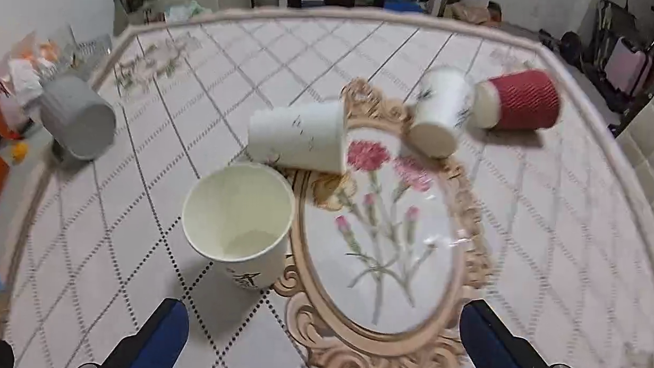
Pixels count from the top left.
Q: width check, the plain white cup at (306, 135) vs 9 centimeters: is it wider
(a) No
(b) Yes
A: (a) No
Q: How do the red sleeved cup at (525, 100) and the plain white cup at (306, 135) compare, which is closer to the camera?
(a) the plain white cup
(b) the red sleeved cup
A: (a) the plain white cup
